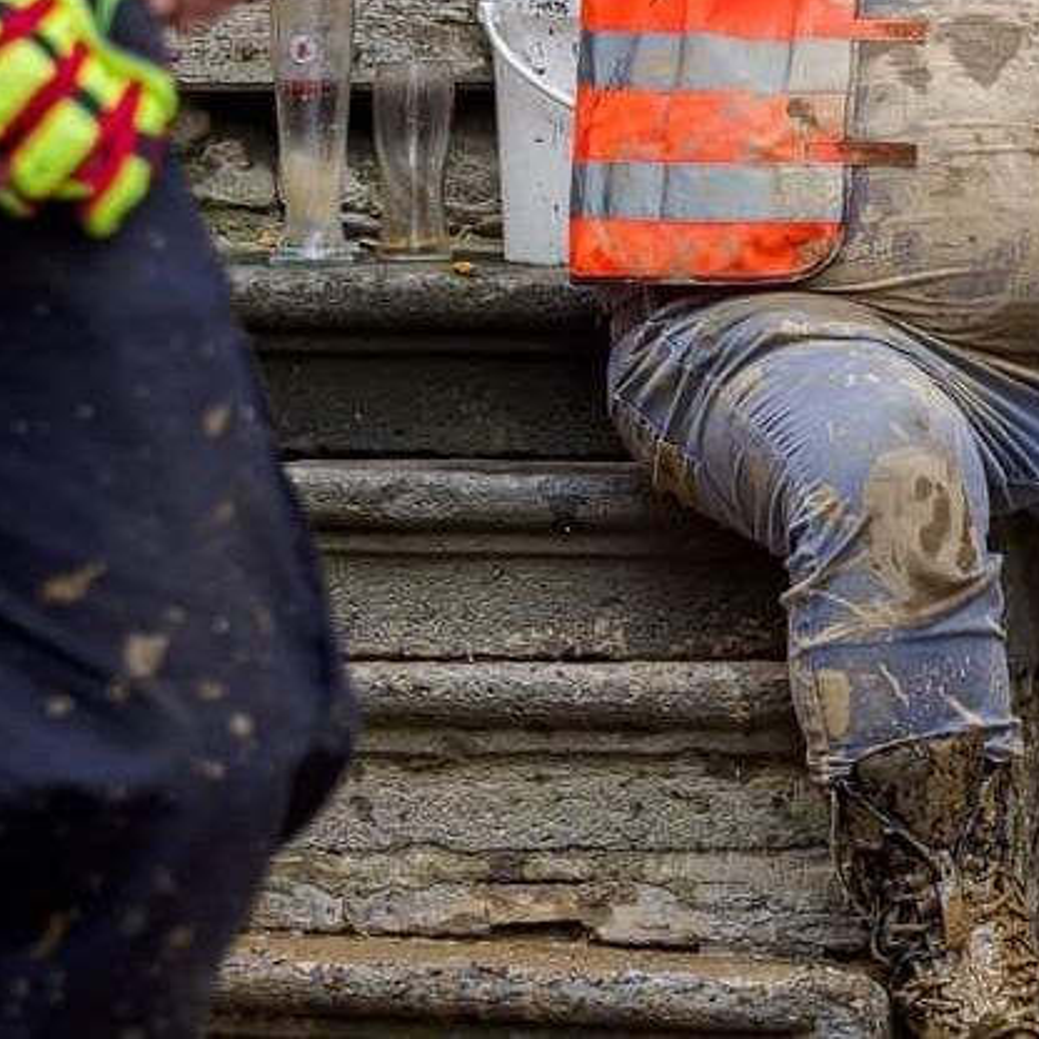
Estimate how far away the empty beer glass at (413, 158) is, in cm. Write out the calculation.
Edge pixels: (413, 59), (413, 258)
True span ~ 21.8 cm
Span in pixels = 258 - 59 = 199 px
Focal length ~ 7790 px
Distance = focal length * true span / span in pixels = 7790 * 21.8 / 199 = 853.4 cm
